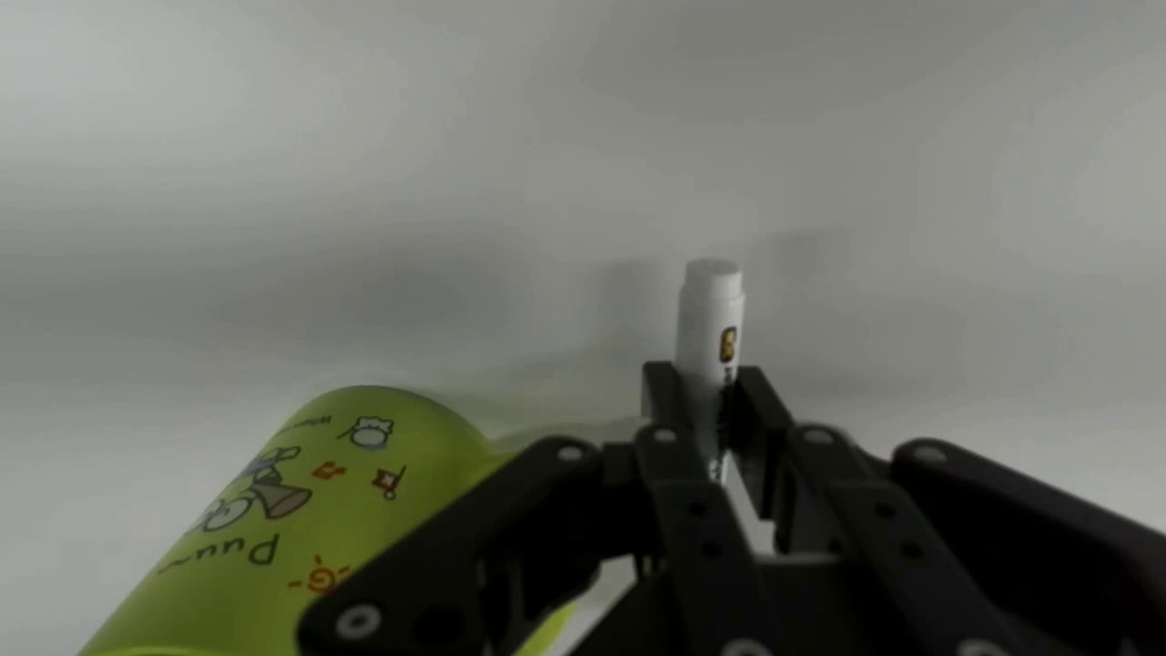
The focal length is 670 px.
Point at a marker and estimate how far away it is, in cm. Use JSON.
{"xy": [706, 358], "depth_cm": 15.7}
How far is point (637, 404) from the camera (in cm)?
20.7
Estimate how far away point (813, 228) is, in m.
0.175
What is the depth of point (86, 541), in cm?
26.8
